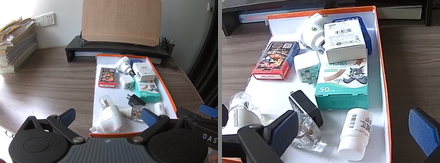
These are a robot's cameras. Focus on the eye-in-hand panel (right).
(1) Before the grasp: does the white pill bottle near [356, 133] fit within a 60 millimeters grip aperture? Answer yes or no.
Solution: Yes.
